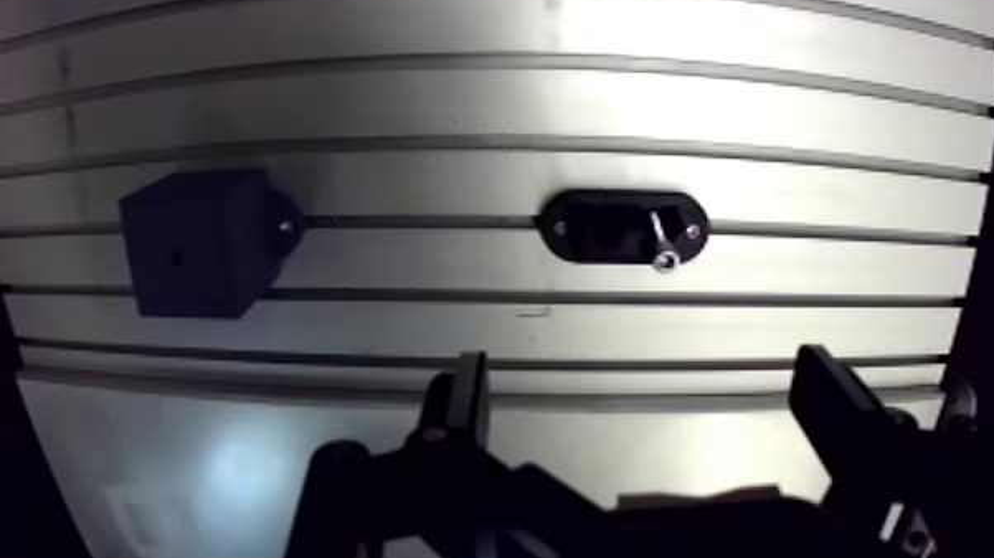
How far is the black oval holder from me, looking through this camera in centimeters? 37.6
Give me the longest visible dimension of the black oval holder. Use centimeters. 10.8
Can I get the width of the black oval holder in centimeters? 4.4
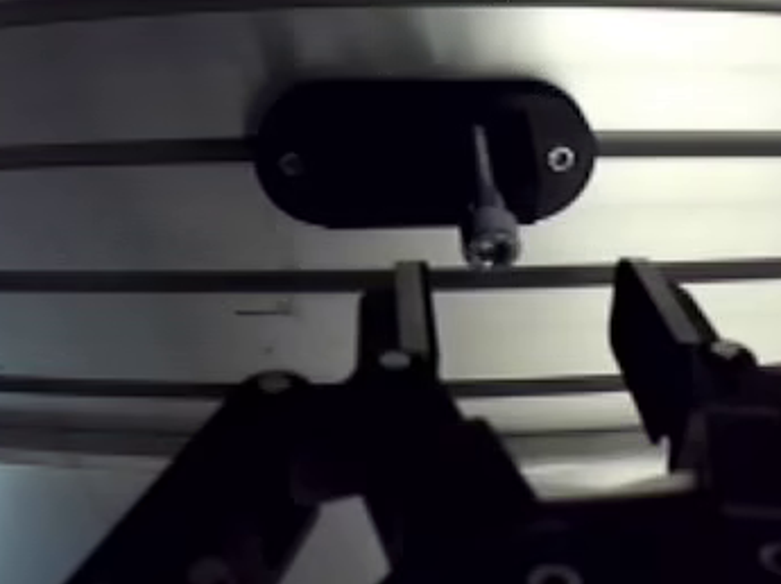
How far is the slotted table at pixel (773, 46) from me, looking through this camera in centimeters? 25.1
